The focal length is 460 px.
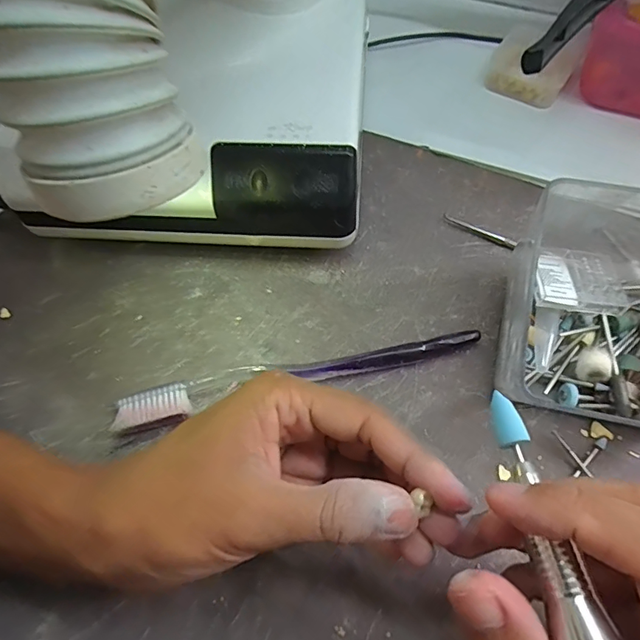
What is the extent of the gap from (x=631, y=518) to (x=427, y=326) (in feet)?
0.478

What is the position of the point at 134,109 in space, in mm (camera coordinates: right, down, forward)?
(-57, -65, 141)

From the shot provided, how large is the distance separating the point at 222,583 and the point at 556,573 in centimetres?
13.8

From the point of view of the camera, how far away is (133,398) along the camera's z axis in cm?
22.7

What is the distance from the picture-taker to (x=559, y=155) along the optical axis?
0.313 metres

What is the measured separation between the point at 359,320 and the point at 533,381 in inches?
3.66

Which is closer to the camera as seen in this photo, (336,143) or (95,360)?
(336,143)

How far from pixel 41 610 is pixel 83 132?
0.197 meters

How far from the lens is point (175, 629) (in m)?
0.191

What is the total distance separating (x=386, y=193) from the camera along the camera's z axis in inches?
11.59

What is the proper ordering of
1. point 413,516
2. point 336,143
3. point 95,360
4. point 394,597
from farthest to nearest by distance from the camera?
point 95,360, point 336,143, point 394,597, point 413,516

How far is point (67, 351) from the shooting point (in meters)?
0.253

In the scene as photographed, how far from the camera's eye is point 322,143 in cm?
22.3

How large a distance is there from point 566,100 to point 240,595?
37.7 cm

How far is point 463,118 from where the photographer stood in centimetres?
32.9

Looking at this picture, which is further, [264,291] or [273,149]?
[264,291]

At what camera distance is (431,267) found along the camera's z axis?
268 mm

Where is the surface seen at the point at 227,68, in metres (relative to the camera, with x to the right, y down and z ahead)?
(-0.051, -0.138, 0.250)

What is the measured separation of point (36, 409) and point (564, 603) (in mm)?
243

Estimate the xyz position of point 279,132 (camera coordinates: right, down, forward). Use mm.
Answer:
(-20, -94, 229)

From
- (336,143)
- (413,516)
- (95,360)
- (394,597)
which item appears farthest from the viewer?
(95,360)

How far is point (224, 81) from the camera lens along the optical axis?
0.247 meters
